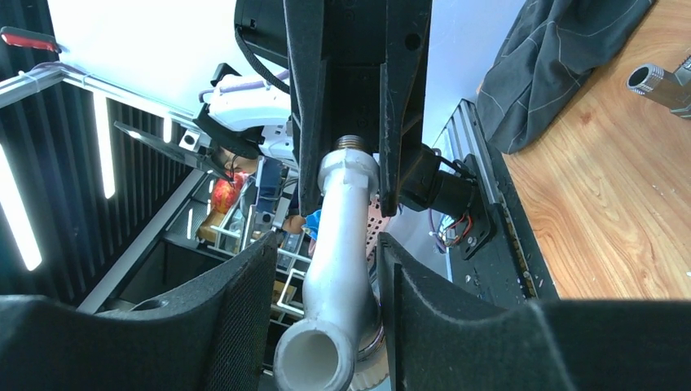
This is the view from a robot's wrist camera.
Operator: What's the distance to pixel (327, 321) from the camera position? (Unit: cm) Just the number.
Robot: 9.0
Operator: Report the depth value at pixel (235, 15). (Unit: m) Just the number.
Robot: 0.255
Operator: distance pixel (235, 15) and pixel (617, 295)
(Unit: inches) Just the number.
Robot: 14.1
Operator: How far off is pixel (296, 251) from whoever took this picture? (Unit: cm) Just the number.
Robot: 446.4
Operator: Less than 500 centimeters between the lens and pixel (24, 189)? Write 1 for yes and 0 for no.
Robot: 1
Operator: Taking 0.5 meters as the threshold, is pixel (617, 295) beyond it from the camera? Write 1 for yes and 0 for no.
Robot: 0
